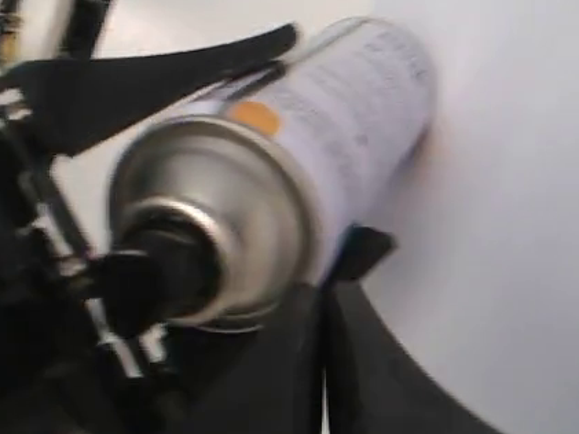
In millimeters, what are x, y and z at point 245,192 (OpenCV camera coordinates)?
(-10, -5, 149)

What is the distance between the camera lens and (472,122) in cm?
22.8

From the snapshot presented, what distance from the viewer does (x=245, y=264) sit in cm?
15.0

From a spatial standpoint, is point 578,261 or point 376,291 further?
point 376,291

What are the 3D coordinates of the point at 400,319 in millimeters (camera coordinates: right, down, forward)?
(40, 36, 241)

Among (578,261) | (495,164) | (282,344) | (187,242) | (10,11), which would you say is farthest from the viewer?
(10,11)

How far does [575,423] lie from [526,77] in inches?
4.08

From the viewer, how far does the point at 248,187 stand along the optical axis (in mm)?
149

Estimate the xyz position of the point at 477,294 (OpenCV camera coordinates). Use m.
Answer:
(0.060, 0.025, 0.214)

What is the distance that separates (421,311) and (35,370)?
128mm

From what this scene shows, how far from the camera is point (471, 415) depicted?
75mm

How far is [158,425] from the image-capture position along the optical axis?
0.168 meters

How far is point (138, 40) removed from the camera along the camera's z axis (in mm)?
558

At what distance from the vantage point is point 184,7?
0.483 meters

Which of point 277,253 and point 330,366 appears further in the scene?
point 277,253

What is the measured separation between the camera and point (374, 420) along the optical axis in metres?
0.073

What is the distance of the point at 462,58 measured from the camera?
0.237m

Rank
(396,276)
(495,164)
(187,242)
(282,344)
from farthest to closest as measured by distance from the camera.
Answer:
(396,276)
(495,164)
(187,242)
(282,344)

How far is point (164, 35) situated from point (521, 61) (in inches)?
13.85

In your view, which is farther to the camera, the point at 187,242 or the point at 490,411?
the point at 490,411

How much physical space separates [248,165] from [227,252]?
0.065 ft

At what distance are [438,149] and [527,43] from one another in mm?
47

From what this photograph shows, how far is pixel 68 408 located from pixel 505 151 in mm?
146
